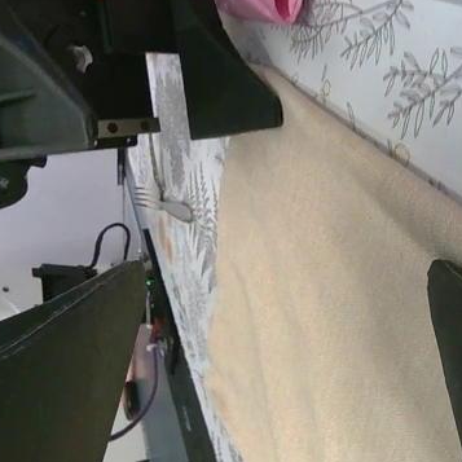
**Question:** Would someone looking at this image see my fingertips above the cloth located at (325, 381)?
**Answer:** Yes.

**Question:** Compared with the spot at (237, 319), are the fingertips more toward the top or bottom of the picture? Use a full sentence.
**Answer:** The fingertips are closer to the top edge than the spot at (237, 319).

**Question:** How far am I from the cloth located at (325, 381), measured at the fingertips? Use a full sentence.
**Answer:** The distance separating the cloth located at (325, 381) from the fingertips is 9.5 cm.

